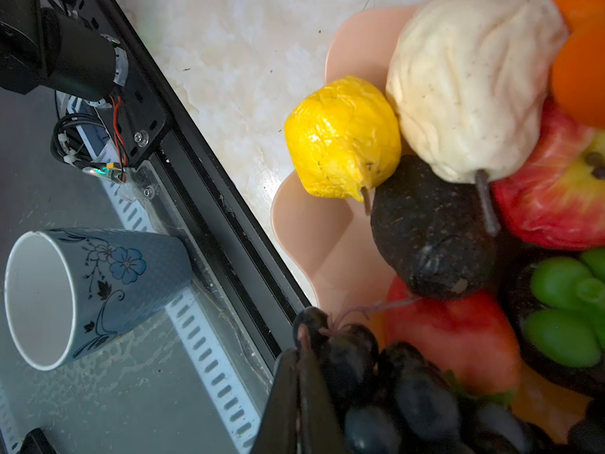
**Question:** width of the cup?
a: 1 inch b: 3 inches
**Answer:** b: 3 inches

